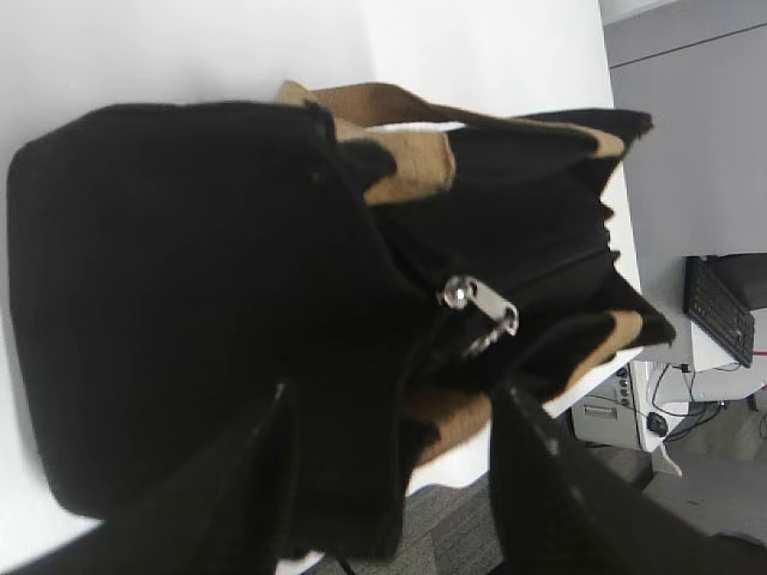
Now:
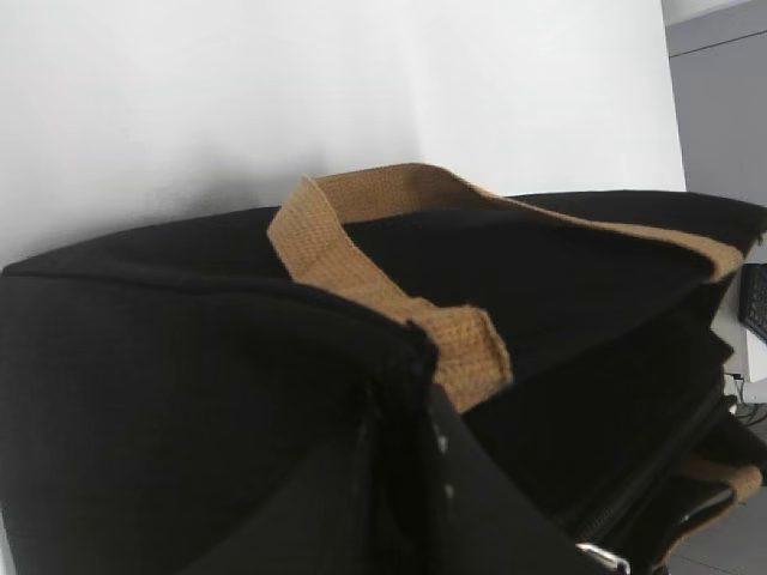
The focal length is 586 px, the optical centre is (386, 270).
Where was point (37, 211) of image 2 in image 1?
[86, 90]
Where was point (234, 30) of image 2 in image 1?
out of view
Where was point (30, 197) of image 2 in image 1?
[81, 78]
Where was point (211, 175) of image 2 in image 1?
[221, 85]
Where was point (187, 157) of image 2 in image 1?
[203, 67]
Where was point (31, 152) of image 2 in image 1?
[84, 43]
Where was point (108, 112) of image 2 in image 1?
[143, 21]
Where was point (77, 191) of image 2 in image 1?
[117, 79]
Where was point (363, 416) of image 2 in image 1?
on the gripper
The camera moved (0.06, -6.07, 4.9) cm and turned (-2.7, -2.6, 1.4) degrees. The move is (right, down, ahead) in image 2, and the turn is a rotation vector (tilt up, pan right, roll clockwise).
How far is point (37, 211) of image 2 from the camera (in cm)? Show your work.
Match in image 1: (86, 90)
Lens distortion: small
Corrected for the turn = (86, 90) rotated by (2.7, 2.6, -1.4) degrees = (110, 71)
Disparity in y = 71 - 211 = -140 px
Pixels from centre = 71 - 270 = -199 px
Depth = (focal length * move down - pixels from centre * move ahead) / disparity = (586 * (-6.07) - (-199) * 4.9) / (-140) = (-3557.02 - (-975.1)) / (-140) = -2581.92 / (-140) = 18.4 cm
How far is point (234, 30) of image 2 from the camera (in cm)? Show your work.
Match in image 1: out of view, so can't triangulate
Depth by eye ~ 22.9 cm
